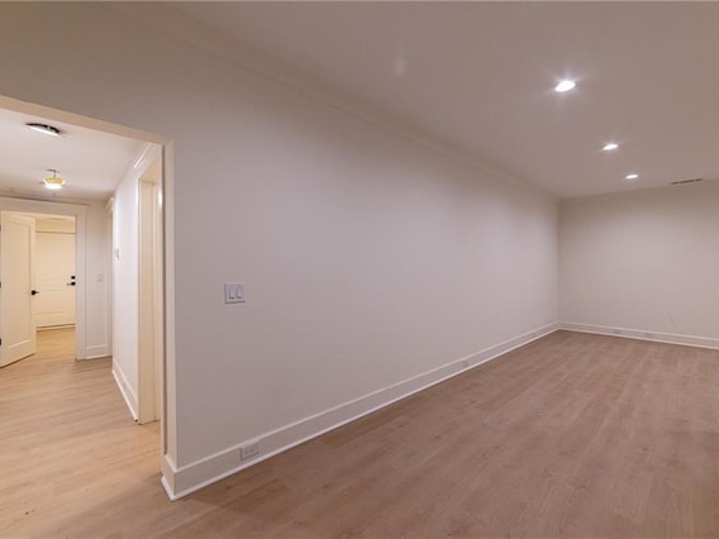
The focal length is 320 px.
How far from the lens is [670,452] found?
7.64ft

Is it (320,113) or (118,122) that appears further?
(320,113)

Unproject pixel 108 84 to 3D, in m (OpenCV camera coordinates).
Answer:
(-1.29, -0.95, 1.69)

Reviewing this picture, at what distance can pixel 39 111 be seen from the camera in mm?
1588

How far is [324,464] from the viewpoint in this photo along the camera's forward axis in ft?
7.23

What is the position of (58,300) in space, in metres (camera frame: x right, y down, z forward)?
(-7.07, 0.73, 7.79)

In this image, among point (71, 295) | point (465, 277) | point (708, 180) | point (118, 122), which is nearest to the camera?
point (118, 122)

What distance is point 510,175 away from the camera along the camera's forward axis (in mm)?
4922

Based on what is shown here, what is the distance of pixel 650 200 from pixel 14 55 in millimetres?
8138

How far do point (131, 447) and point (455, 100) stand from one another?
381 centimetres

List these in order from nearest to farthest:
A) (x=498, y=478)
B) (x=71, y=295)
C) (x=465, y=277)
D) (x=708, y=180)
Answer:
(x=498, y=478) < (x=465, y=277) < (x=708, y=180) < (x=71, y=295)

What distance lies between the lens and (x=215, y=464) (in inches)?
80.7

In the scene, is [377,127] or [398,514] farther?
[377,127]

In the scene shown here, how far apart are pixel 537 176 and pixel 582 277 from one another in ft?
9.22

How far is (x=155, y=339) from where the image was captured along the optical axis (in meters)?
2.96

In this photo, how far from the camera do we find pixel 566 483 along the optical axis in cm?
199

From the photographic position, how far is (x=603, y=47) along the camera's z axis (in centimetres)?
203

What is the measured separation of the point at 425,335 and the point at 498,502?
1.83 metres

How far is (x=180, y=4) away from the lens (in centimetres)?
176

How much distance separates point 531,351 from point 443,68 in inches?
175

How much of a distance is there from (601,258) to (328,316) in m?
6.29

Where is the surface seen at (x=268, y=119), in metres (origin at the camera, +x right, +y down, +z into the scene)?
(-0.64, -1.06, 2.30)
